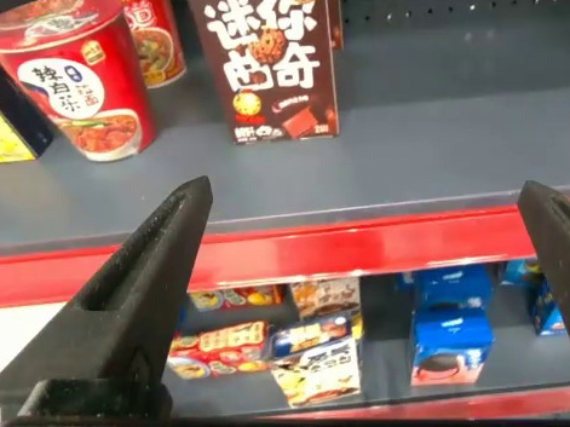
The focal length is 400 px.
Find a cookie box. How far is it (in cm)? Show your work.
Location: (266, 63)
Edge pixels: (210, 67), (333, 66)
Apparent size = √((333 − 210)² + (67 − 66)²) = 123 px
Real size ≈ 8.2 cm
Depth = focal length × real size ÷ apparent size = 400 × 8.2 ÷ 123 = 26.7 cm
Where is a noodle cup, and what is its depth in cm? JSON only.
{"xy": [68, 74], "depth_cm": 25.6}
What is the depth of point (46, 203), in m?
0.274
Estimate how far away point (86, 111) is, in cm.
27.6
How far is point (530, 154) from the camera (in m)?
0.286
